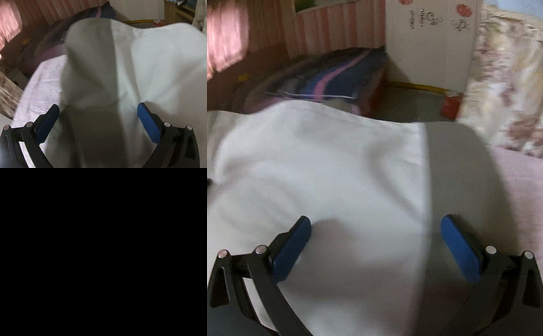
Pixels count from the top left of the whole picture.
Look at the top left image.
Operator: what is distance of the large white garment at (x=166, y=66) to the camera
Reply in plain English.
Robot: The large white garment at (x=166, y=66) sits 4.8 inches from the camera.
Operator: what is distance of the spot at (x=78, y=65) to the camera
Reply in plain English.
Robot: The spot at (x=78, y=65) sits 5.7 inches from the camera.
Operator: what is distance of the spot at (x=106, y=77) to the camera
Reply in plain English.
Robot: The spot at (x=106, y=77) sits 5.6 inches from the camera.
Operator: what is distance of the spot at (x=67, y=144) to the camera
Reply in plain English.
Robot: The spot at (x=67, y=144) sits 4.2 inches from the camera.
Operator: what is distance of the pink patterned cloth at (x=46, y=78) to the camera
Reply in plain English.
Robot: The pink patterned cloth at (x=46, y=78) sits 9.0 inches from the camera.
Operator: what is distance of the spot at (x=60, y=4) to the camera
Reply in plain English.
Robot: The spot at (x=60, y=4) sits 74.6 inches from the camera.
